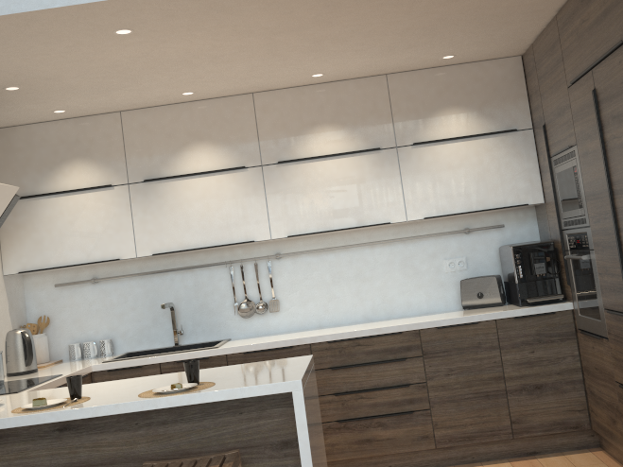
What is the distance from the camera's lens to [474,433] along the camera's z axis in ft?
16.1

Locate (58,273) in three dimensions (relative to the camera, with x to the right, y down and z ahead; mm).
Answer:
(-1701, 267, 5679)

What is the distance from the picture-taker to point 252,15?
3695mm

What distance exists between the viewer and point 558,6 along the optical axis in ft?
13.7

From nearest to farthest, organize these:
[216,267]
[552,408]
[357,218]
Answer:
[552,408]
[357,218]
[216,267]

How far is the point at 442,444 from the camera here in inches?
194

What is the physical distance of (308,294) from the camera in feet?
18.3

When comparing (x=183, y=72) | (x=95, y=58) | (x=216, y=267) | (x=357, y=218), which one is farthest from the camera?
(x=216, y=267)

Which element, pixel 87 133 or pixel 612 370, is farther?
pixel 87 133

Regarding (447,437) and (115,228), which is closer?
(447,437)

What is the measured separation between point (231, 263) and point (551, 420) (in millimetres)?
2214

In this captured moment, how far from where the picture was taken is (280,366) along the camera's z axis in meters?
3.69

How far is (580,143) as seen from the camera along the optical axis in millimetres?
4225

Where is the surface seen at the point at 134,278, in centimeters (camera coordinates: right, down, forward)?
(-118, 30, 565)

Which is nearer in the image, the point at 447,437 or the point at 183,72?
the point at 183,72

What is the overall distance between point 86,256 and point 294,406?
2.61 m

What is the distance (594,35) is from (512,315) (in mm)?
1800

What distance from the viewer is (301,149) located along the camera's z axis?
17.4 feet

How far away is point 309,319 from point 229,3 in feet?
8.59

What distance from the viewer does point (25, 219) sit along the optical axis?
5.37m

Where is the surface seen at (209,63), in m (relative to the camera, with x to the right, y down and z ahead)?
(-0.55, -0.91, 4.45)

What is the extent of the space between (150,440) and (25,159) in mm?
2642

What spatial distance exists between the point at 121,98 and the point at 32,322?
171 centimetres
